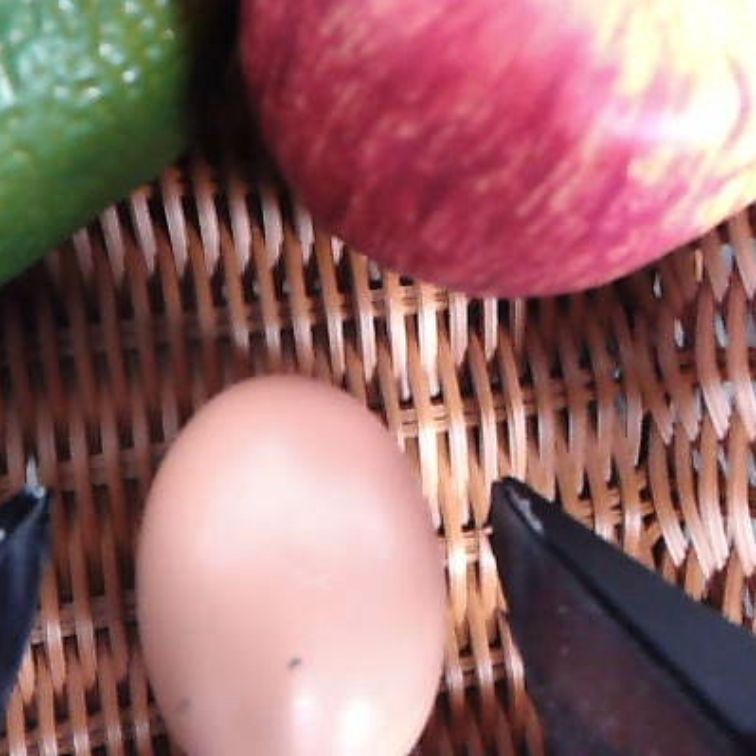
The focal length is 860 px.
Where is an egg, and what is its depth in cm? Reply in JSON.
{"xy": [290, 576], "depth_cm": 10.7}
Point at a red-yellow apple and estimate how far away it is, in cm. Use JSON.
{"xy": [531, 63], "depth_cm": 7.6}
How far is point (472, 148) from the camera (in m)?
0.081
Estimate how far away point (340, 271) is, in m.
0.146
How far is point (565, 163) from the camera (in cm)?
8.0
